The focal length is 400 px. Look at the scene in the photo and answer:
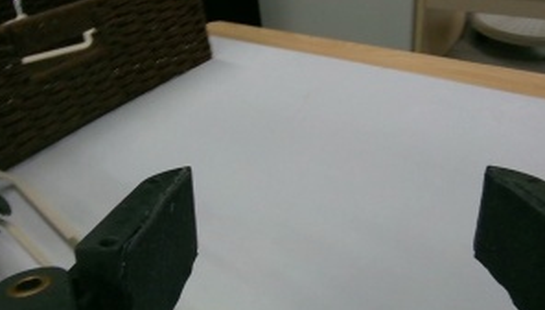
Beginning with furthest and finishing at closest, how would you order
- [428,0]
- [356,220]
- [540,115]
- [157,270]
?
[428,0], [540,115], [356,220], [157,270]

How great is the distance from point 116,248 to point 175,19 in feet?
1.593

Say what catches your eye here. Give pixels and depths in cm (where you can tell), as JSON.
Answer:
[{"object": "hanger", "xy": [41, 207]}, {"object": "basket", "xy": [78, 47], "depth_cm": 42.9}]

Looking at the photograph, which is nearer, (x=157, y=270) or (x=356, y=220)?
(x=157, y=270)

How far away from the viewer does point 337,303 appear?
9.40 inches

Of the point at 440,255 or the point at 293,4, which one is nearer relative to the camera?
the point at 440,255

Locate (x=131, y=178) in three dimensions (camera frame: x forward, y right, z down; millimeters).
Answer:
(375, -128, 21)

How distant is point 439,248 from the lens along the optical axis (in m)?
0.257

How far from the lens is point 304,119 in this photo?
41.2 centimetres

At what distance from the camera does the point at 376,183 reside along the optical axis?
1.044 feet

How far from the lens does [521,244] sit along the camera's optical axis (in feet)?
0.263

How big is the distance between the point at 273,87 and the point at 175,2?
6.32 inches

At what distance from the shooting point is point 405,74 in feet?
1.486

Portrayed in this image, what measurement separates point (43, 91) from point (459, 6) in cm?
139.4

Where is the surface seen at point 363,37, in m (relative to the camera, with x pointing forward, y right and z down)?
(1.593, 0.368, -0.469)

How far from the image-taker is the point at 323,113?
16.27 inches

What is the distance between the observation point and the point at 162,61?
511 millimetres
